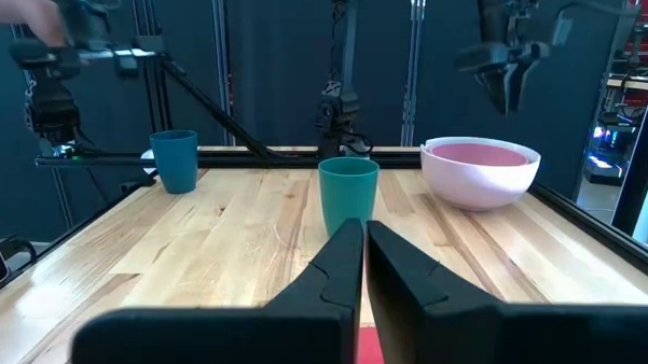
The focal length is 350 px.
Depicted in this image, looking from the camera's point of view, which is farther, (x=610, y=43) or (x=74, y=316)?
(x=610, y=43)

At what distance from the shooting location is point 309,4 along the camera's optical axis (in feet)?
5.52

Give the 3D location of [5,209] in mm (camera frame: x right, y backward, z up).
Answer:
(-1781, -1972, -153)

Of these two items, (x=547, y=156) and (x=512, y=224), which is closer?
(x=512, y=224)

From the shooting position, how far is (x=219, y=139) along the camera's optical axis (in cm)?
160.6

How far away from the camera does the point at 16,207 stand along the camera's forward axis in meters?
1.97

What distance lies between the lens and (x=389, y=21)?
166.8 cm

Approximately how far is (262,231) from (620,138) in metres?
3.92

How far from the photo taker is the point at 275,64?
1801 mm

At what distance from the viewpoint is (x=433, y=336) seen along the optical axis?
5.4 cm

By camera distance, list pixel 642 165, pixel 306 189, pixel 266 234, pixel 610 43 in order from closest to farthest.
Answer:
pixel 266 234 → pixel 306 189 → pixel 610 43 → pixel 642 165

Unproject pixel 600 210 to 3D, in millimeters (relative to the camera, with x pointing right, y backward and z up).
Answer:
(2051, -2525, -212)

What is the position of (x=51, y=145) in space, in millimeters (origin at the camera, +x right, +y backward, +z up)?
(-603, -774, 80)

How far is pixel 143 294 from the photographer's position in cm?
37.2

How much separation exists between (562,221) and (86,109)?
6.816ft

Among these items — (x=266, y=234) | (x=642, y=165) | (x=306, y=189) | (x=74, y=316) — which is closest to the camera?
(x=74, y=316)

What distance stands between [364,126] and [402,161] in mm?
1092

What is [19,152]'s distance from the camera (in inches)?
72.52

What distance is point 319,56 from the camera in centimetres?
176.3

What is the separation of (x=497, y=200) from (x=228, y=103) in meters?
1.63

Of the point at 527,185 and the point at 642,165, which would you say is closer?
the point at 527,185

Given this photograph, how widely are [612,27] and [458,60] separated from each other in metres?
1.70
